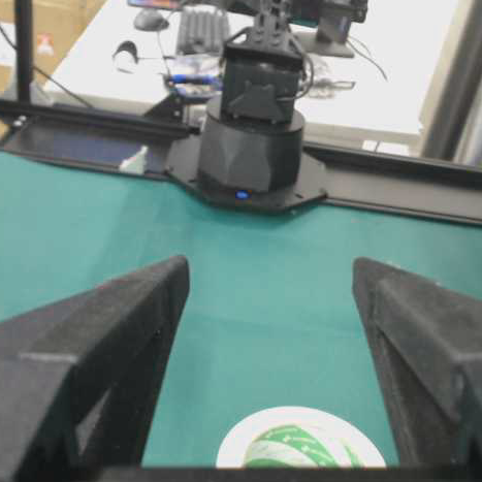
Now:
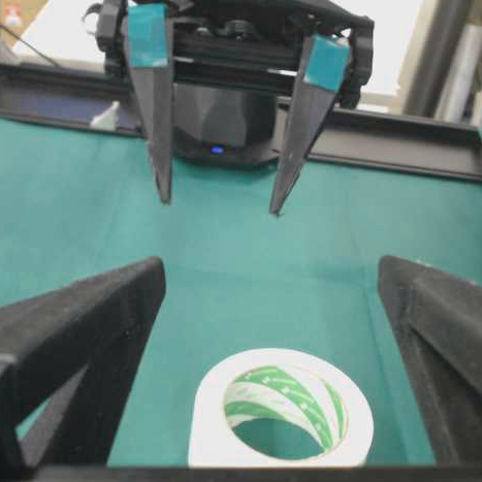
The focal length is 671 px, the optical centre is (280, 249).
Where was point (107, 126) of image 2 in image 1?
[136, 170]
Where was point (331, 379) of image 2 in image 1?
[349, 438]
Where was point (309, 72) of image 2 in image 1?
moved
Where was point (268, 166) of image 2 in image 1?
[292, 212]
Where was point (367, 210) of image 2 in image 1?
[389, 257]
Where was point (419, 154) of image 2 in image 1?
[441, 199]
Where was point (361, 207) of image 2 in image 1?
[382, 255]
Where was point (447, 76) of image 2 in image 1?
[471, 109]
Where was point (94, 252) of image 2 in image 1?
hidden
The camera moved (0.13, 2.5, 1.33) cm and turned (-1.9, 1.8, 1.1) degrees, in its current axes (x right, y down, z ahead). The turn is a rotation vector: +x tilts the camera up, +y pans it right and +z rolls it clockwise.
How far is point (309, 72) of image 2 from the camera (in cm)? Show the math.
Same point in image 1: it moved, so can't triangulate
Estimated depth ≈ 29.7 cm
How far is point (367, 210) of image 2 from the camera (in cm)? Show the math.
Same point in image 1: (389, 257)
Lens distortion: small
Corrected for the turn = (389, 257) rotated by (1.9, -1.8, -1.1) degrees = (367, 233)
Parallax in y = 233 − 210 = 23 px
Pixels from centre = 233 − 249 = -16 px
Depth = (focal length × move down − pixels from centre × move ahead) / parallax = (671 × 2.5 − (-16) × 1.33) / 23 = (1677.5 − (-21.28)) / 23 = 1698.78 / 23 = 73.9 cm
